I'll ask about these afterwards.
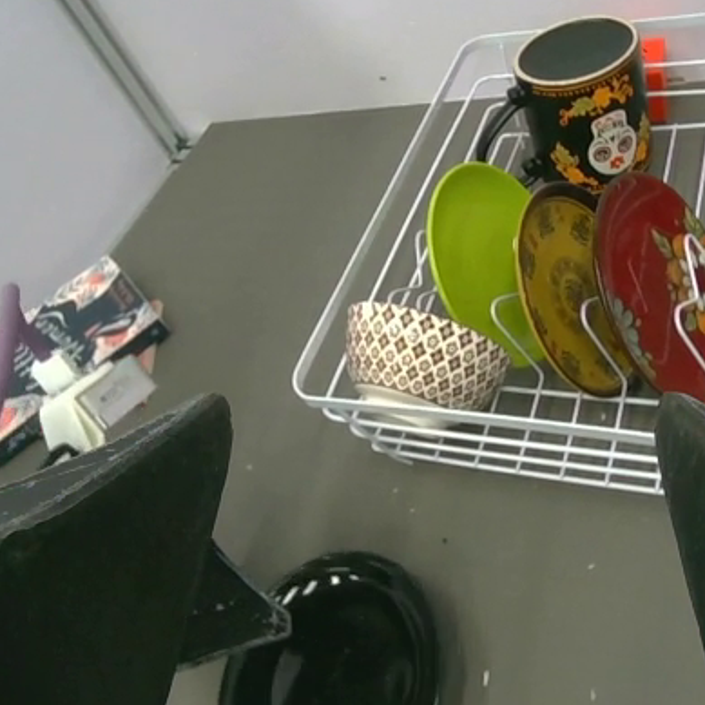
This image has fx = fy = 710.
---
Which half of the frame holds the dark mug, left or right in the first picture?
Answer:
right
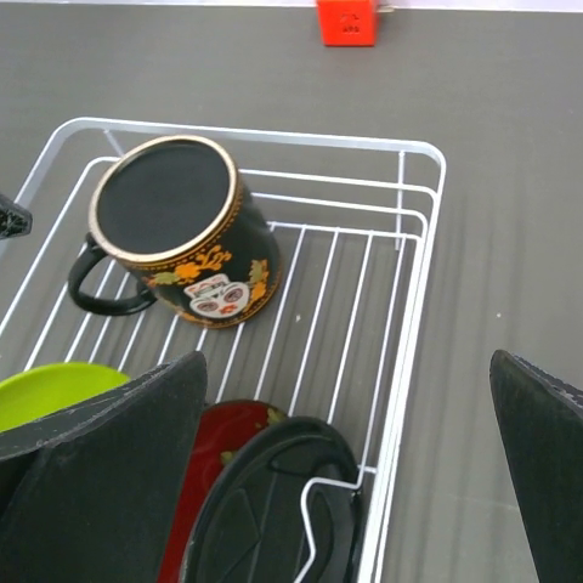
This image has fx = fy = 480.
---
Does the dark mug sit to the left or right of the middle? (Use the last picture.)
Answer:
left
